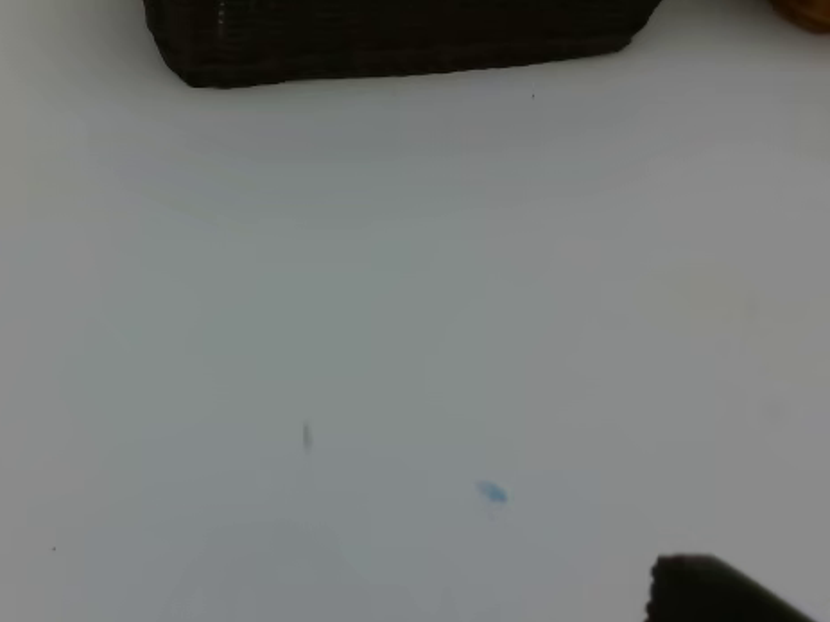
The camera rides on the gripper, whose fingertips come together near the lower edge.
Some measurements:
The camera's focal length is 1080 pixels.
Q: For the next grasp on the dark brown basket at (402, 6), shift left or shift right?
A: right
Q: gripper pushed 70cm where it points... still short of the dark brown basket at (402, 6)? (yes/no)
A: No
